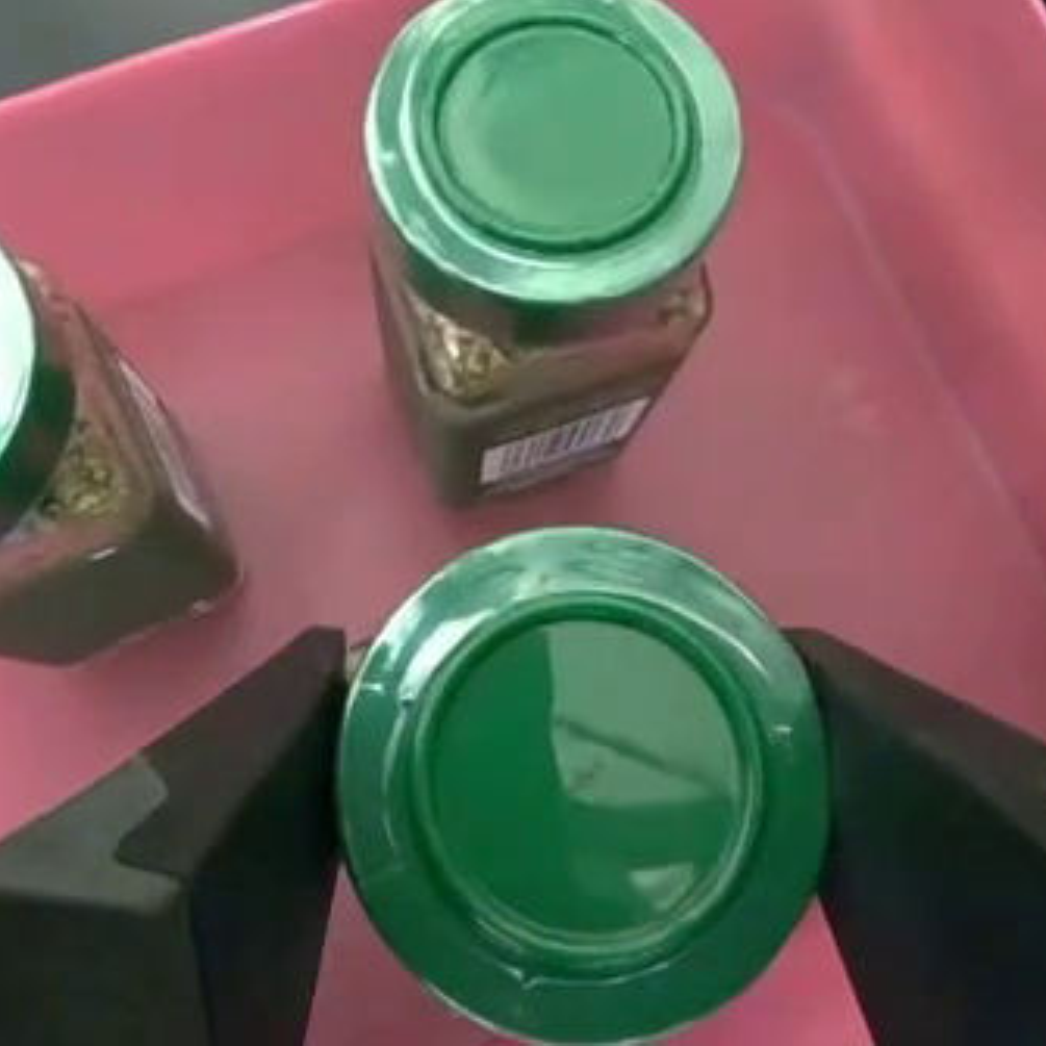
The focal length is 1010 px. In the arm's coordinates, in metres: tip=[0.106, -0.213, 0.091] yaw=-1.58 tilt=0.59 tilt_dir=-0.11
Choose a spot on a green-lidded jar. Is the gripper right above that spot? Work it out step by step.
Green-lidded jar: at (579, 772)
Spot straight below the gripper: (570, 670)
Offset right in the picture ≈ -0.003 m
Offset up in the picture ≈ -0.010 m
Picture right, in the arm's axes = (cos(yaw), sin(yaw)) = (cos(-1.58), sin(-1.58)) = (-0.009, -1.000)
Picture up, in the arm's axes = (-sin(yaw), cos(yaw)) = (1.000, -0.009)
Move = offset right × picture right + offset up × picture up = -0.003 × (-0.009, -1.000) + (-0.010) × (1.000, -0.009) = (-0.010, 0.003) m
Goal = tip + move = (0.106, -0.213) + (-0.010, 0.003) = (0.096, -0.210) m
Length of the move = √((-0.010)² + 0.003²) = 0.010 m
Lined up (within 0.02 m)? 0.010 < 0.02, so yes
